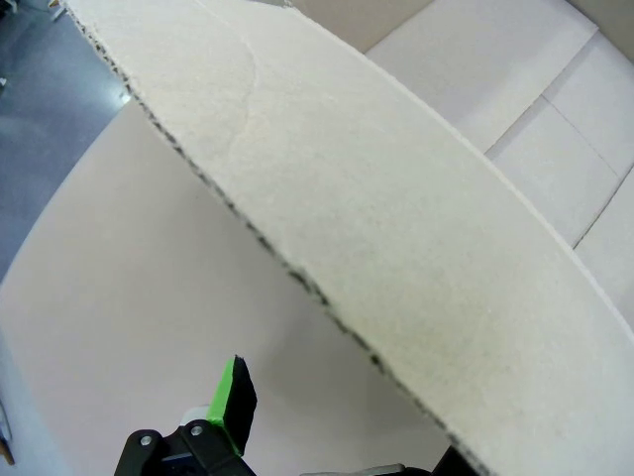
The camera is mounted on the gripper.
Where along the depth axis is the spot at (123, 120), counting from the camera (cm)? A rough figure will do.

around 31 cm

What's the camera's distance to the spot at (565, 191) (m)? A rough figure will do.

around 0.22 m

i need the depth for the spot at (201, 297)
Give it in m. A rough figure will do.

around 0.27 m

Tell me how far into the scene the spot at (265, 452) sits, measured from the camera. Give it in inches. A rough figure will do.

around 9 in

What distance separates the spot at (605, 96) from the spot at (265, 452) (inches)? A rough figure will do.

around 16 in

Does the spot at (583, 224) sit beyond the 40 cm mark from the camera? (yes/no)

no

